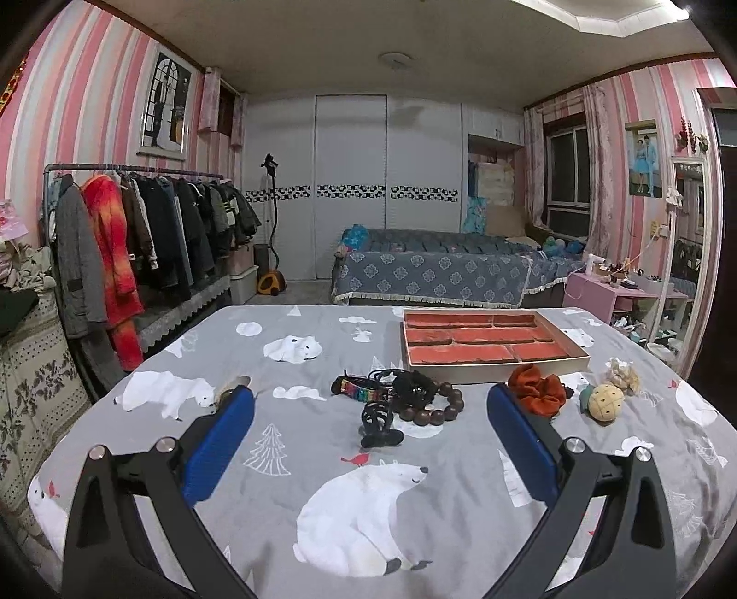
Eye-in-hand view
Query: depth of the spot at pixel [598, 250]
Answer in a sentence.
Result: It's about 1.96m away.
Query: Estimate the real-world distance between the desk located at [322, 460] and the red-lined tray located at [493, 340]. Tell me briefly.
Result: Just about 0.42m.
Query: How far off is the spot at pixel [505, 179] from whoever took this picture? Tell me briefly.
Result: Somewhere near 3.46m.
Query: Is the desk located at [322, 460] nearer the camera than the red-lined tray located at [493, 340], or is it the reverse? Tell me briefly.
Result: Looks like the desk.
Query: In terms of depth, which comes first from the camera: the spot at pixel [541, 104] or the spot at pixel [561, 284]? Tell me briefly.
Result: the spot at pixel [561, 284]
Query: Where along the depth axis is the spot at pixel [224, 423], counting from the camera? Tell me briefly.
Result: Looks like 0.08m.
